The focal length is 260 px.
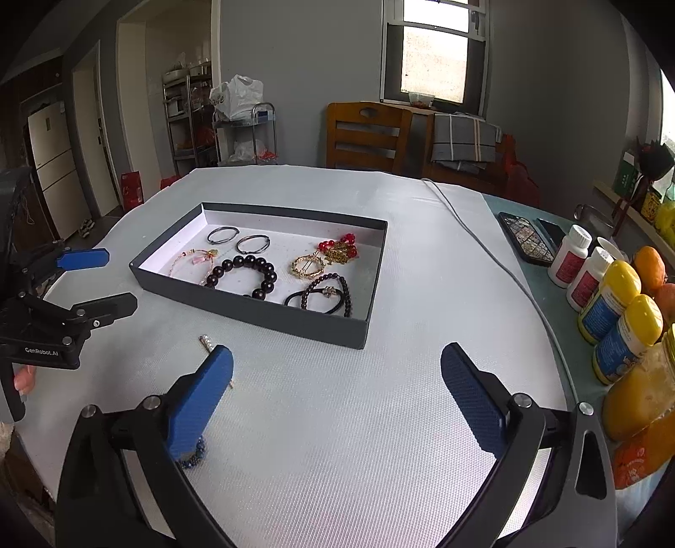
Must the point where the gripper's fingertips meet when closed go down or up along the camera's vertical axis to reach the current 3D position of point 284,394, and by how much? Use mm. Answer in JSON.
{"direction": "down", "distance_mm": 60}

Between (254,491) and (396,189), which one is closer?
(254,491)

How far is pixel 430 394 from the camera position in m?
0.192

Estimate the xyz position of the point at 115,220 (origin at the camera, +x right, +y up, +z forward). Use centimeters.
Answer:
(-242.7, 62.3, 206.9)

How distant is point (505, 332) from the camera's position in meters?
0.237

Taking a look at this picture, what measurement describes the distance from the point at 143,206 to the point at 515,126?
1500mm

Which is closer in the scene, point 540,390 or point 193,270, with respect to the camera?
point 540,390

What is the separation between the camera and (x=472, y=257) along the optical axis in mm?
342

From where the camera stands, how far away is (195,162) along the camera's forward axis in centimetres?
215.2

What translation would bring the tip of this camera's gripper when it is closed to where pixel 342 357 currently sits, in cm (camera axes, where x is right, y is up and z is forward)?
(0.6, -3.6, 9.4)

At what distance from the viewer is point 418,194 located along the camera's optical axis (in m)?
0.501

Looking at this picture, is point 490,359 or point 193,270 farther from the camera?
point 193,270

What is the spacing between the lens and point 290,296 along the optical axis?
0.272 m

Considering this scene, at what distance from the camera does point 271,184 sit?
1.737 feet

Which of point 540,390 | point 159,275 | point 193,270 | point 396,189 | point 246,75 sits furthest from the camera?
point 246,75

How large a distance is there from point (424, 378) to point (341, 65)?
135.6 centimetres

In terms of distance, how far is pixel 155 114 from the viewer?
1.668 meters

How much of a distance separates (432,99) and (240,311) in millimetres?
1273

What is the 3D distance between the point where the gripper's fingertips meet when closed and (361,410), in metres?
0.091

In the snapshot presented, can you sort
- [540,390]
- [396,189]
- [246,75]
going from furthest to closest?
[246,75] → [396,189] → [540,390]

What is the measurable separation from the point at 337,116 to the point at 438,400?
50.53 inches

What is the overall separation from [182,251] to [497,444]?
41.0cm

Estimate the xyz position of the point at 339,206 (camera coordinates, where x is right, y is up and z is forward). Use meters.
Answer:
(0.010, 0.122, 0.445)

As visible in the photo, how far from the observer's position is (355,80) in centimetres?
101.1

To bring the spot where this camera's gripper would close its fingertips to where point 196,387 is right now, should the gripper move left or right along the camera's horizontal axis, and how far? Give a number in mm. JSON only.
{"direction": "left", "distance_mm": 48}

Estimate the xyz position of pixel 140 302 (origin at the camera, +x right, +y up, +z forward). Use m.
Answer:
(-0.248, -0.033, 0.263)

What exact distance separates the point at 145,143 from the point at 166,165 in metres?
0.377
